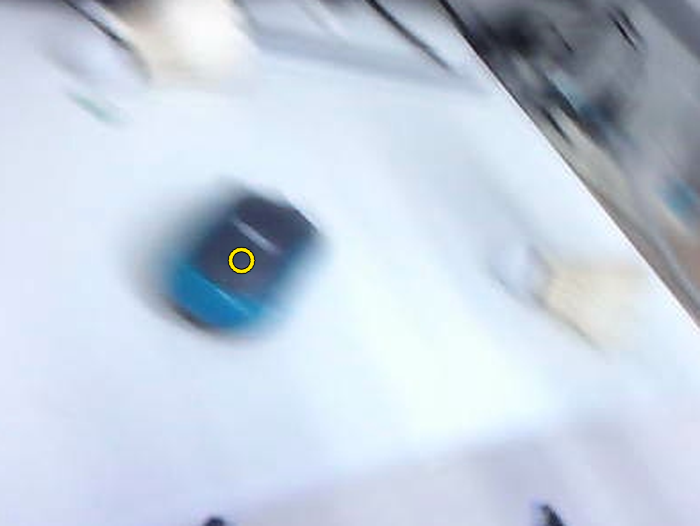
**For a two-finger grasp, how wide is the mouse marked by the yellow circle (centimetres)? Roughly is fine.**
approx. 5 cm

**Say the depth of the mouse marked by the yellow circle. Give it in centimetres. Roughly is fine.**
approx. 35 cm

